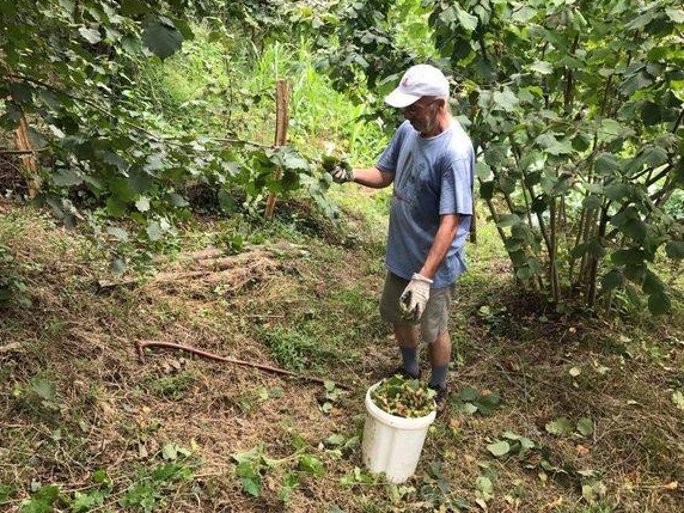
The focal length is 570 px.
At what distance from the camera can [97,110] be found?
7.83ft

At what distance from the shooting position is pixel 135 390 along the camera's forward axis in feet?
9.29

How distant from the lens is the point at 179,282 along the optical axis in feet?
12.4

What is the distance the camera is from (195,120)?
19.7 feet

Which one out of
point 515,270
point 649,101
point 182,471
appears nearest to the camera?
point 182,471

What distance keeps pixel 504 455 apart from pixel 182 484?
1.63m

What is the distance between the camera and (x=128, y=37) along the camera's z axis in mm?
2397

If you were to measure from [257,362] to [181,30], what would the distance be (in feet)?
7.07

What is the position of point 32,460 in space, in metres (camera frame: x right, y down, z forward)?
(-1.24, 0.82, 2.29)

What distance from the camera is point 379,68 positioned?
4.06 meters

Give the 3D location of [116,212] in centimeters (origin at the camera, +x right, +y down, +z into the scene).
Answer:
(-84, -17, 211)

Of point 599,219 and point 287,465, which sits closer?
point 287,465

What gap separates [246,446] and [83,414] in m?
0.76

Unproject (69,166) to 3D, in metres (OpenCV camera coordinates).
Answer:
(-1.04, -0.34, 2.17)

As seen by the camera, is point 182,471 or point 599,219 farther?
point 599,219

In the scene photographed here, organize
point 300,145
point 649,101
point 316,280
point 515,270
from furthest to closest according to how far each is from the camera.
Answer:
1. point 300,145
2. point 316,280
3. point 515,270
4. point 649,101

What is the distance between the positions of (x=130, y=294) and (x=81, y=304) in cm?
34

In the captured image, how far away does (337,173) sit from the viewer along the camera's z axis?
287 centimetres

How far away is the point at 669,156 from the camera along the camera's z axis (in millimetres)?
2788

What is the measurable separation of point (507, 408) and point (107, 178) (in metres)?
2.52

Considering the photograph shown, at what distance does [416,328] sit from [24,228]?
2.47 metres

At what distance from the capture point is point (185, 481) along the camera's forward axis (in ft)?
7.94
